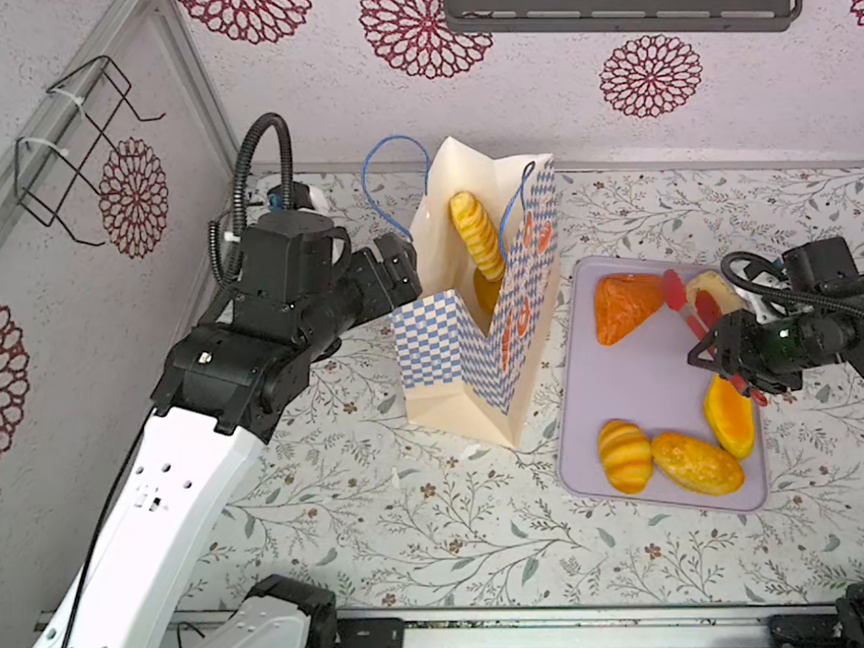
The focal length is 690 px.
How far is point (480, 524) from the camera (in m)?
0.85
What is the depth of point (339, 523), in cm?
84.9
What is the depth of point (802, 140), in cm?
125.3
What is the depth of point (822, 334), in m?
0.64
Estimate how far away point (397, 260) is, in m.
0.64
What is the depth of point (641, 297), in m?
1.00
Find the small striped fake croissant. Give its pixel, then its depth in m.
(626, 452), 0.866 m
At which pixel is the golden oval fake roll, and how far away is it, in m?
(694, 465), 0.843 m
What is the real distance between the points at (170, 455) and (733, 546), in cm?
65.9
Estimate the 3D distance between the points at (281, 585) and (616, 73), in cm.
86.2
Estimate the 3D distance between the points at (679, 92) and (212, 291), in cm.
83.9
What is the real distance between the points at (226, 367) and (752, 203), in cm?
94.2
